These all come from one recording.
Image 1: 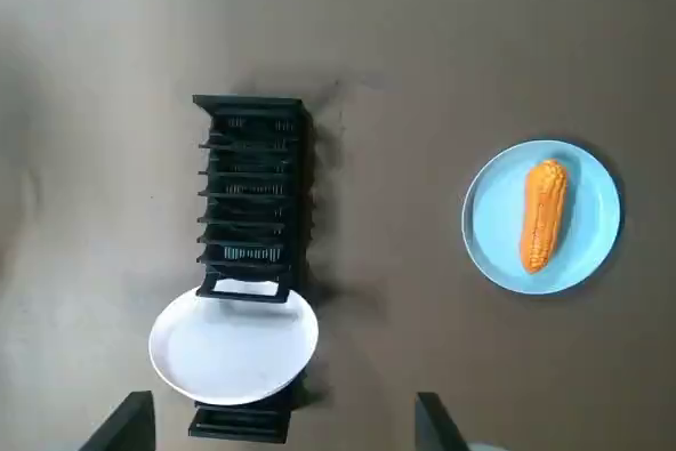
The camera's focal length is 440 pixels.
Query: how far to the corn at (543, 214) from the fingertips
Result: roughly 44.9 cm
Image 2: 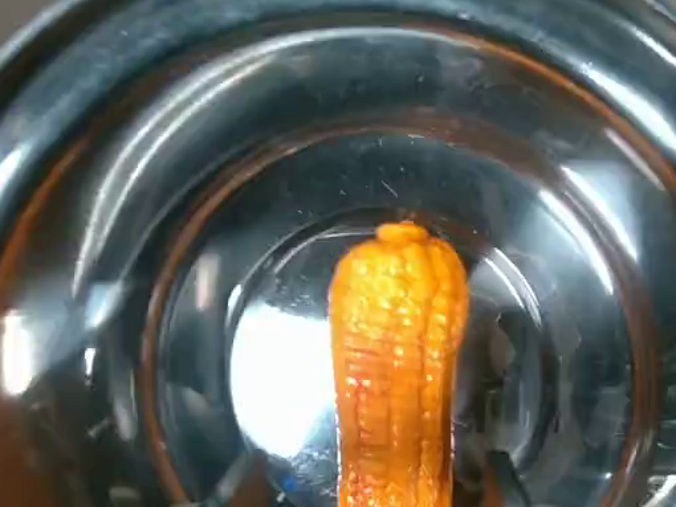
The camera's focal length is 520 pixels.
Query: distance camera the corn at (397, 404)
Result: roughly 14.8 cm
